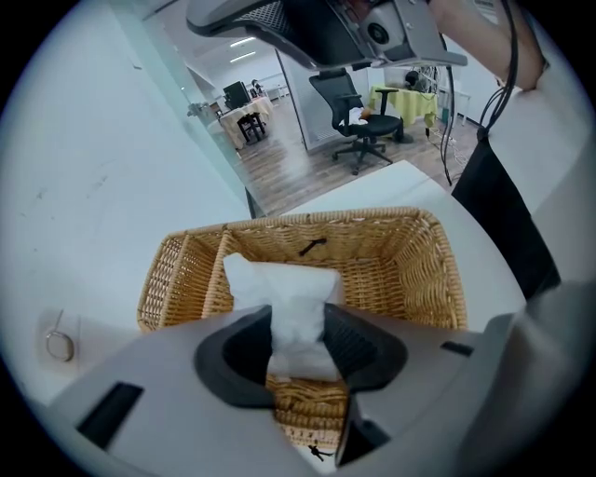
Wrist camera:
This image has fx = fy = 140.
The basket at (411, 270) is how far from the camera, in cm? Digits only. 10.2
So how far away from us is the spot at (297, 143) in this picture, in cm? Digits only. 176.9
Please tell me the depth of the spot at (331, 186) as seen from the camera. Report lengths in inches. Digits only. 47.9
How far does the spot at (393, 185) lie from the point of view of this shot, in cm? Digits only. 19.6
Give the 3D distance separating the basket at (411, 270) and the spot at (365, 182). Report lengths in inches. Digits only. 6.6
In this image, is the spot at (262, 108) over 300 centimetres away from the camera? no
